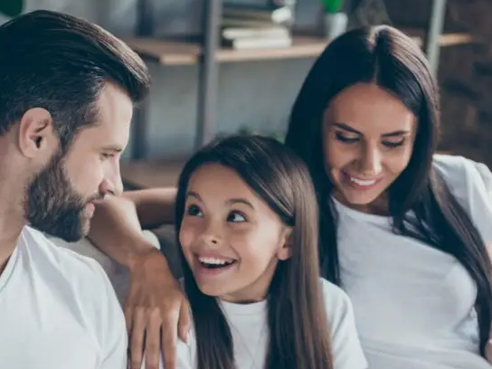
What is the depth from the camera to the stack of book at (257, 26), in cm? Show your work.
Edge pixels: (221, 25), (291, 29)
Actual size across the view ≈ 21.8 cm
Size in pixels = √((291 − 221)² + (29 − 25)²) = 70 px
Focal length ≈ 1060 px
Distance from the camera = focal length × actual size ÷ size in pixels = 1060 × 21.8 ÷ 70 = 330.1 cm
